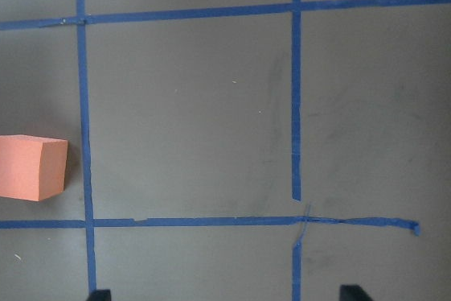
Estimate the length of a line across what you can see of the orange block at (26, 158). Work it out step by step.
Actual size ≈ 6.5 cm
Endpoints: (23, 198), (29, 136)
Size in pixels = sqrt((29 - 23)^2 + (198 - 136)^2) = 62 px
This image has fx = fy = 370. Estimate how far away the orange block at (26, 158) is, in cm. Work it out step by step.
Distance = focal length * actual size / size in pixels = 370 * 6.5 / 62 = 38.8 cm
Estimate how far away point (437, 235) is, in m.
0.416
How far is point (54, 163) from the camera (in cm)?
41.3
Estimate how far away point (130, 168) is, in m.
0.436
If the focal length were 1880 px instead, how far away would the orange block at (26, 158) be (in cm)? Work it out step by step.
Distance = focal length * actual size / size in pixels = 1880 * 6.5 / 62 = 197.1 cm
